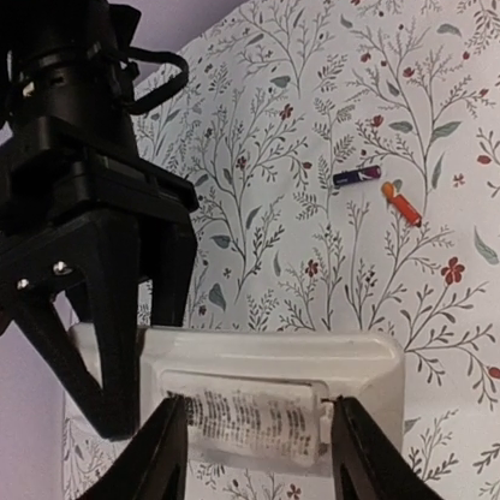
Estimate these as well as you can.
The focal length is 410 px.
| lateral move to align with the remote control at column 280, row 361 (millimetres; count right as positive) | 6 |
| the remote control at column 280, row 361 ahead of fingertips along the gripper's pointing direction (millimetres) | 24 |
